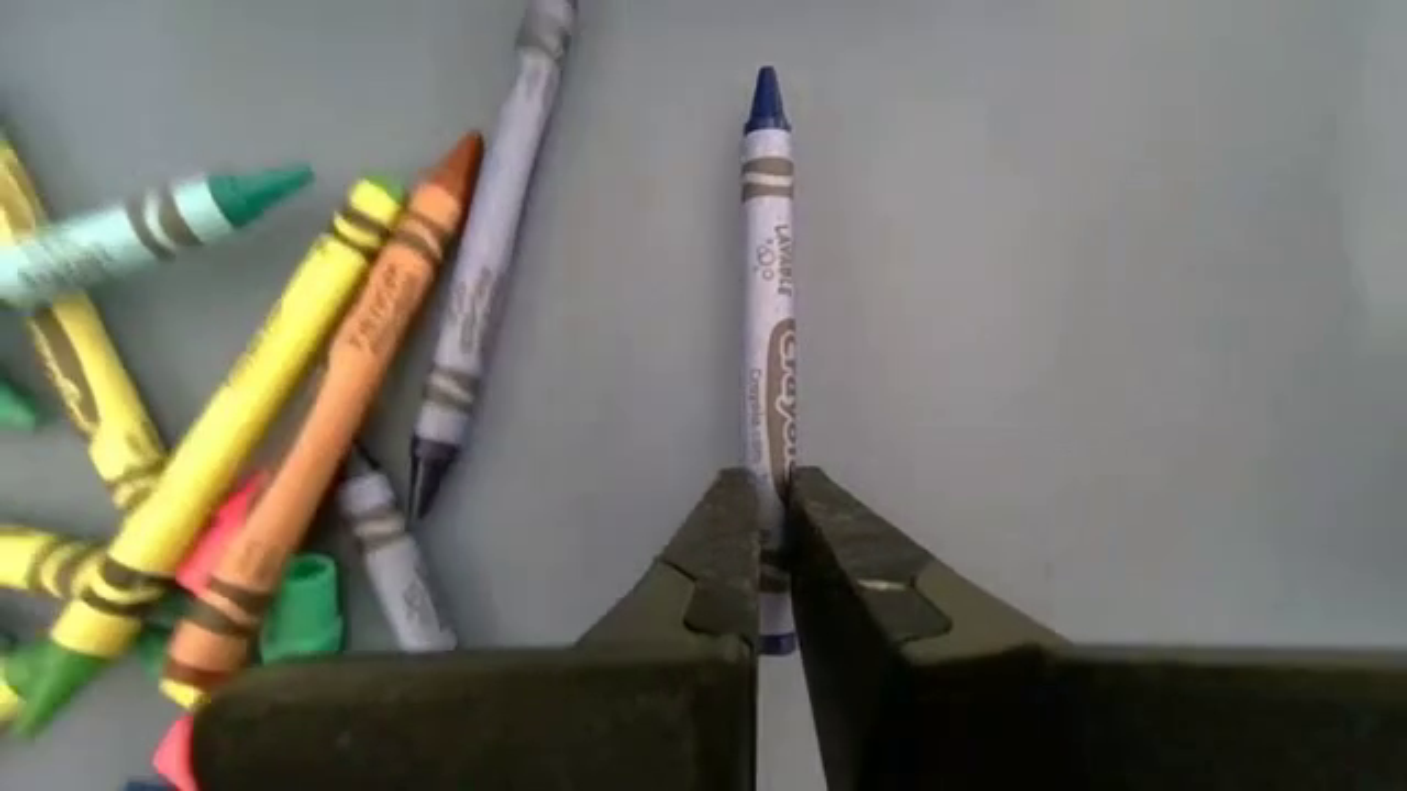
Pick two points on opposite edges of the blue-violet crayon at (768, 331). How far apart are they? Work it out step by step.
True size ≈ 9.4 cm
Opposite edges: (765, 66), (773, 655)
Apparent size = √((773 − 765)² + (655 − 66)²) = 589 px
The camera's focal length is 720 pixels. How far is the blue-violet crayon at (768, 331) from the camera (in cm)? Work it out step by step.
Depth = focal length × true size ÷ apparent size = 720 × 9.4 ÷ 589 = 11.5 cm
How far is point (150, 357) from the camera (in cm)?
11.4
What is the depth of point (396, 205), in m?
0.12
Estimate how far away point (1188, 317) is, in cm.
14.2
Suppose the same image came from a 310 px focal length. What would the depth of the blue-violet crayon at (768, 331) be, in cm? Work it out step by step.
Depth = focal length × true size ÷ apparent size = 310 × 9.4 ÷ 589 = 4.9 cm
